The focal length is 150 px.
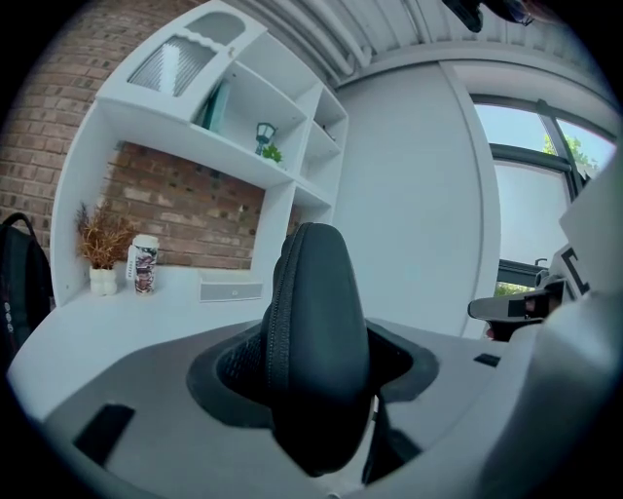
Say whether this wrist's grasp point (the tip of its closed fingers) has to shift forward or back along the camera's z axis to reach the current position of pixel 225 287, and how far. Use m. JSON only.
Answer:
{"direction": "forward", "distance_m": 0.356}

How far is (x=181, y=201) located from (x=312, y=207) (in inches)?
25.56

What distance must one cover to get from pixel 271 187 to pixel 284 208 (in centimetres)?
18.3

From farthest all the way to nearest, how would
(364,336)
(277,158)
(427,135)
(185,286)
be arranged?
(427,135) → (277,158) → (185,286) → (364,336)

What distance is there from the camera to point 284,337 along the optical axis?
6.7 centimetres

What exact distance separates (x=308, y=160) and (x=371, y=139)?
1.545 feet

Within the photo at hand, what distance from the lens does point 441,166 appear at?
1.873ft

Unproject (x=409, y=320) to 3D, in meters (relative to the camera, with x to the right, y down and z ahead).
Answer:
(0.478, 0.362, 0.613)

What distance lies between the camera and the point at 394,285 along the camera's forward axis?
689 millimetres

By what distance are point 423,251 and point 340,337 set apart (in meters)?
0.757

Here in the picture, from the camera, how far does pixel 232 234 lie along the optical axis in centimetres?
68.1

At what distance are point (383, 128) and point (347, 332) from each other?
48.09 inches

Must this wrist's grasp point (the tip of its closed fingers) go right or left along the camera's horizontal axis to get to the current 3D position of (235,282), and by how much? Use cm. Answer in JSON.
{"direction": "left", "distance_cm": 29.5}

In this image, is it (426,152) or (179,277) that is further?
(426,152)

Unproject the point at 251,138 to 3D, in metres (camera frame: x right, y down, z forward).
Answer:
(-0.298, -0.527, 0.586)

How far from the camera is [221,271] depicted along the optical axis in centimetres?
58.4

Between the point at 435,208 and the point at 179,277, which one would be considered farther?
the point at 435,208

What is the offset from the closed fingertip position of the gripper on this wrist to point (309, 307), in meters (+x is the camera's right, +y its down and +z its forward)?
(-0.010, -0.021, -0.033)

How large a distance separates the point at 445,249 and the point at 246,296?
894 mm

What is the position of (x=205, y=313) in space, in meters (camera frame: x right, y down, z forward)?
(-0.341, 0.209, 0.383)

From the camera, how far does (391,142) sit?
75.4 cm

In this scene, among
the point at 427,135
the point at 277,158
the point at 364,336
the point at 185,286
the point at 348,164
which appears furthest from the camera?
the point at 348,164

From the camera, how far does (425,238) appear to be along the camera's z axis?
0.617m

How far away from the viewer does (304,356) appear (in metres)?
0.062

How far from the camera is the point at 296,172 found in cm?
54.7

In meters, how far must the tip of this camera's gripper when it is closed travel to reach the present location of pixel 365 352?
0.045

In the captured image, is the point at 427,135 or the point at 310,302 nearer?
the point at 310,302
